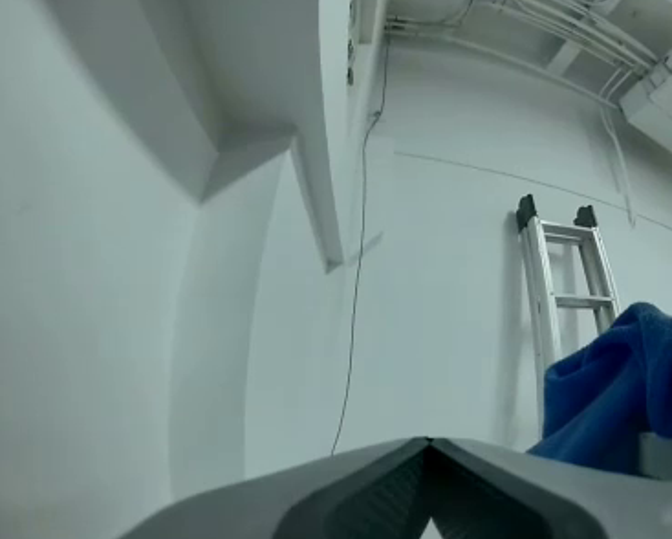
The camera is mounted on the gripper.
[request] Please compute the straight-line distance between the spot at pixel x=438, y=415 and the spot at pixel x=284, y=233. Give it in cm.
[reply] Roughly 91.9 cm.
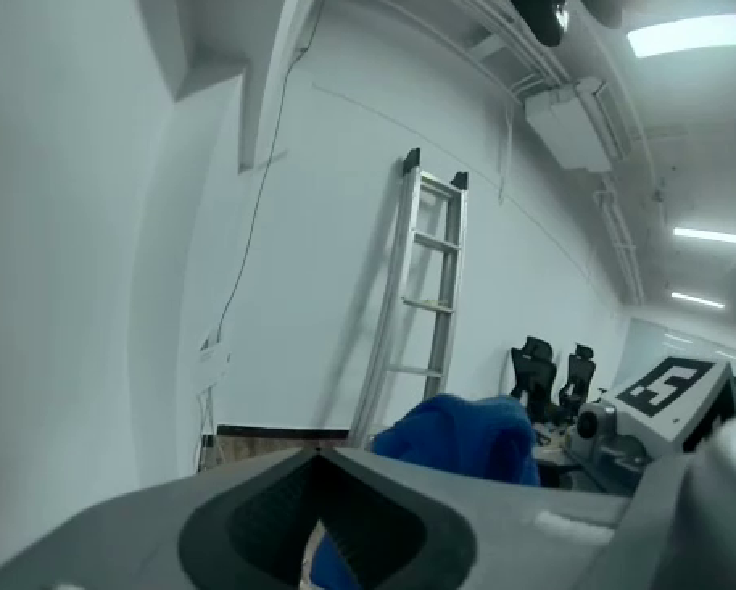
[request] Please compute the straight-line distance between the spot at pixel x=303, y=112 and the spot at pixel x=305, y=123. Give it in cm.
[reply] Roughly 6.8 cm.
